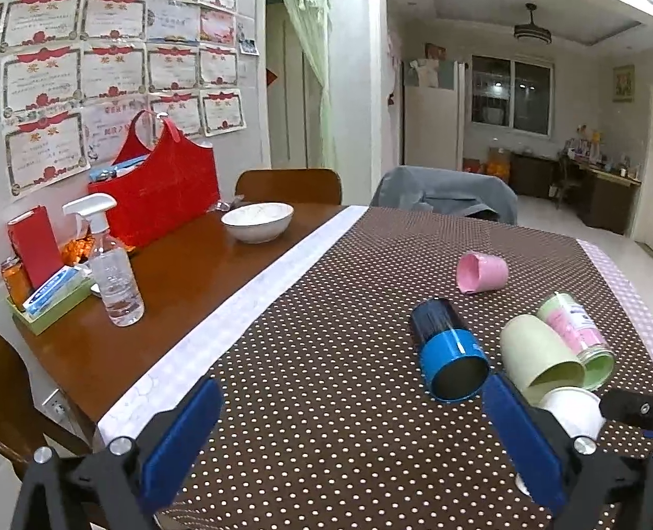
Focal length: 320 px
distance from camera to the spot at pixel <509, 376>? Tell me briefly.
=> In camera coordinates, the spot at pixel <509, 376> has a depth of 275 millimetres.
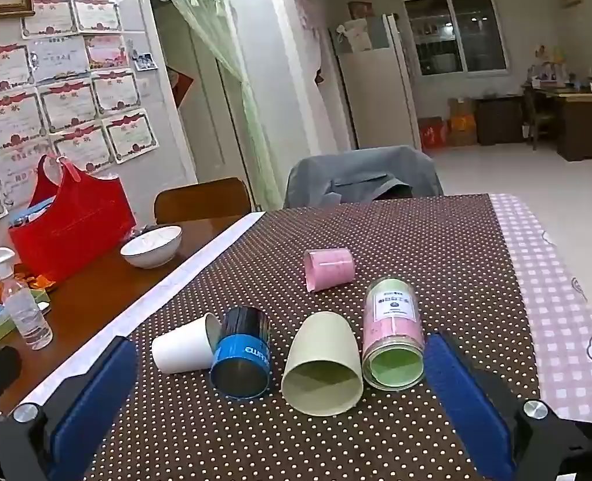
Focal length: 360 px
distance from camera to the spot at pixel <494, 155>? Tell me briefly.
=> In camera coordinates, the spot at pixel <494, 155> has a depth of 3601 millimetres.
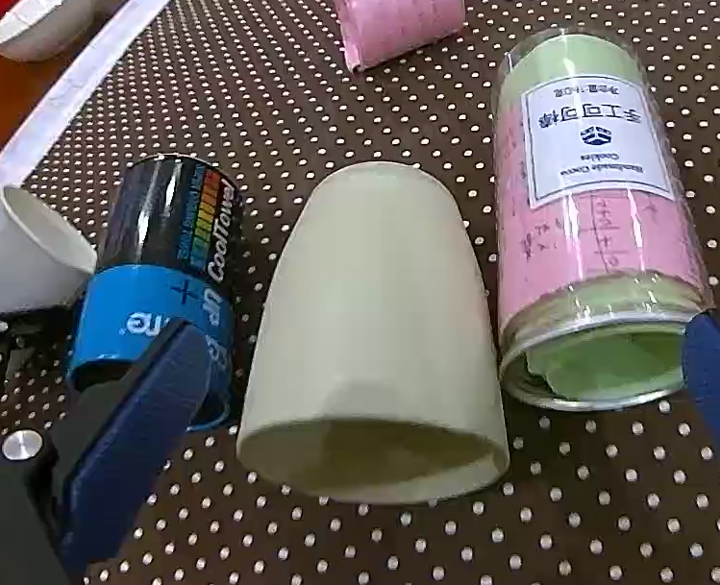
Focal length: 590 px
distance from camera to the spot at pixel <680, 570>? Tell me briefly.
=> In camera coordinates, the spot at pixel <680, 570> has a depth of 153 millimetres.
